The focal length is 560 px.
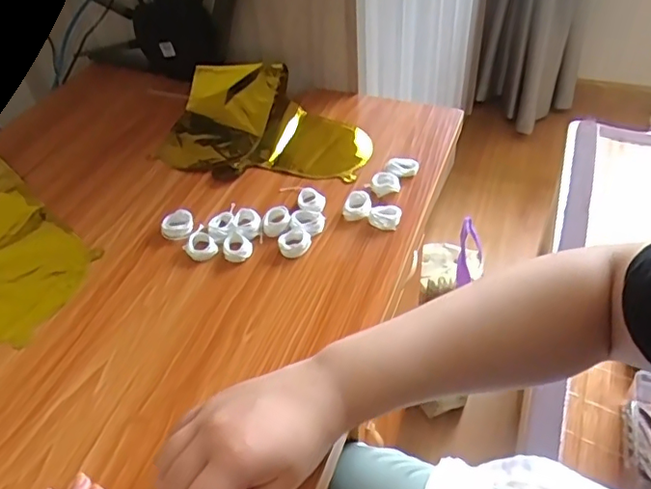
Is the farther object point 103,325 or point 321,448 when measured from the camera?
point 103,325

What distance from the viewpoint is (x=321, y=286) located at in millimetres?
494

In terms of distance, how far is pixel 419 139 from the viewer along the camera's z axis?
0.657m

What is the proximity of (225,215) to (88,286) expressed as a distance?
14.4cm

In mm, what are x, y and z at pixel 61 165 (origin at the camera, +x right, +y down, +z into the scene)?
(-306, -91, 646)

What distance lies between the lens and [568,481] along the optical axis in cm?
67.4

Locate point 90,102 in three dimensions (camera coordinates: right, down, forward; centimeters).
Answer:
(-31.9, -19.2, 75.7)

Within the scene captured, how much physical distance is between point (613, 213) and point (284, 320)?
1005 millimetres

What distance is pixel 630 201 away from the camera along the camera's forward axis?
1194 millimetres

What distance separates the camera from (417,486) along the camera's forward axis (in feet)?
1.919

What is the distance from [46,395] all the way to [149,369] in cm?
8.0

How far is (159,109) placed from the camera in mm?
721

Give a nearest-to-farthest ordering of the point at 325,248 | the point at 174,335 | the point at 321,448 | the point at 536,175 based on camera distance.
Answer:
the point at 321,448 → the point at 174,335 → the point at 325,248 → the point at 536,175

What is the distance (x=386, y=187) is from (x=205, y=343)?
24.3cm

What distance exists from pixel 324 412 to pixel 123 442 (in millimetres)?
156

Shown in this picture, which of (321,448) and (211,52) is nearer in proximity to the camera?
(321,448)

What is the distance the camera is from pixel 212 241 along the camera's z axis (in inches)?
21.17

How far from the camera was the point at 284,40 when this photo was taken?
708 mm

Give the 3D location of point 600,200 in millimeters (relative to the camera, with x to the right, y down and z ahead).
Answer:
(591, -95, 1210)

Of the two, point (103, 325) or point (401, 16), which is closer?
point (103, 325)

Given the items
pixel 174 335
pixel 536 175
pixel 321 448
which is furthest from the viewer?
pixel 536 175

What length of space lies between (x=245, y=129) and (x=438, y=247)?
2.155ft

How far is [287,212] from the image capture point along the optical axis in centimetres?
55.0
